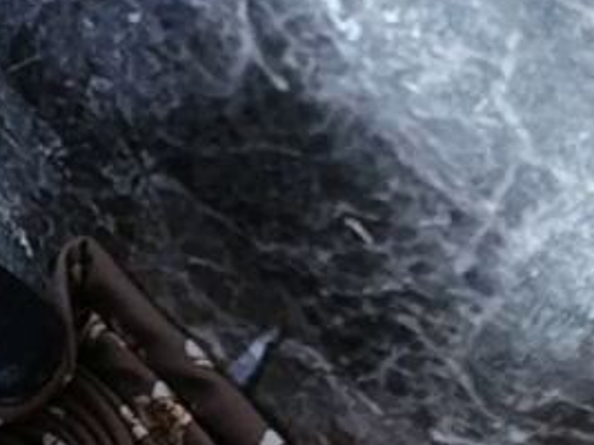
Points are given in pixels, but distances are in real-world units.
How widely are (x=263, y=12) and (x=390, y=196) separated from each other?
1.9 cm

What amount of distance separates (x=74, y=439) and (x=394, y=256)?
4.7cm

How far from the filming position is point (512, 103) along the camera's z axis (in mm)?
51

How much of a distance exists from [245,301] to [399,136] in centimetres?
2.9

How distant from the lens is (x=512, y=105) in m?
0.051

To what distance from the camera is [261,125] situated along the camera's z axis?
6.9 centimetres

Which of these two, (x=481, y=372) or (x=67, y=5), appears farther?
(x=67, y=5)

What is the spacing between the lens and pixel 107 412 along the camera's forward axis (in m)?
0.086

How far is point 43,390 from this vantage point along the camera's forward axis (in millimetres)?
82

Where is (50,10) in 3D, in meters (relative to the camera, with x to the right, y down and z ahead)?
(-0.029, -0.025, 0.085)

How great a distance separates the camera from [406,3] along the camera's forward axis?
5.4cm

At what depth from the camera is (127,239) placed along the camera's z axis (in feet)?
0.299

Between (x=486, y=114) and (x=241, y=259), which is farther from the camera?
(x=241, y=259)

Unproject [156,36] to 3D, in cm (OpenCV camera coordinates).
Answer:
(-1.4, -1.9, 7.4)

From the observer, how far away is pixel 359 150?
6.2cm

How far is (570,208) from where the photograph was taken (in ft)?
0.168

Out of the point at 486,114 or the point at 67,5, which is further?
the point at 67,5

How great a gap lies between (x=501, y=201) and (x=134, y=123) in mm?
43

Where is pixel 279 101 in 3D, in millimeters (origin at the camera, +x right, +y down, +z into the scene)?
(-2, -11, 66)

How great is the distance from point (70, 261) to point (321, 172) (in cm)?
4.3

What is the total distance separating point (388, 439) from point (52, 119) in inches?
2.25
